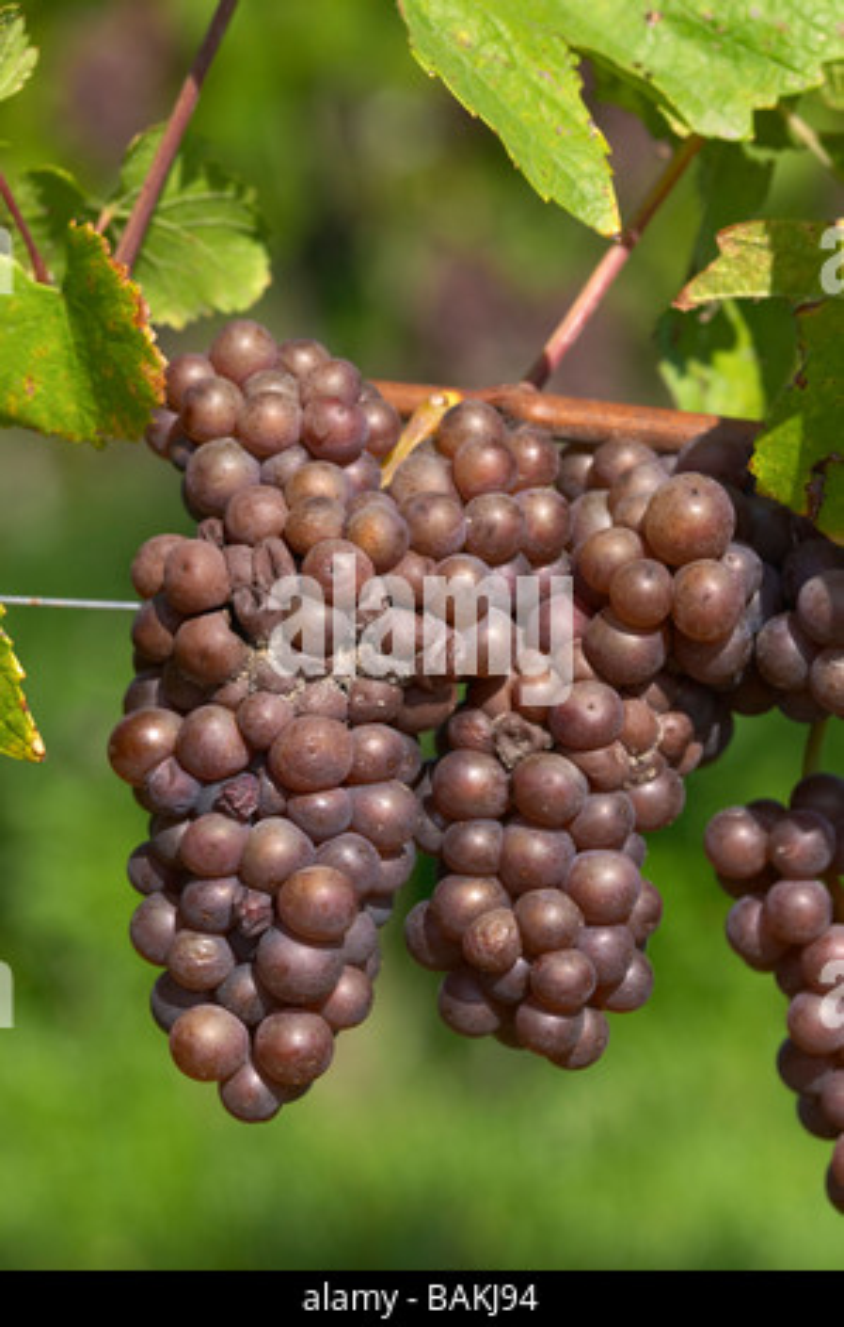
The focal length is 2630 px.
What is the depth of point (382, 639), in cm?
43.5
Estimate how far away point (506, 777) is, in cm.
45.0
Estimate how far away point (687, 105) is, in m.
0.463
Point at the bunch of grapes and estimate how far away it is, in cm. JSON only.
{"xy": [263, 729], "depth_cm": 43.3}
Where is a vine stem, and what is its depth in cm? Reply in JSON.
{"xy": [585, 416], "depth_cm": 47.8}
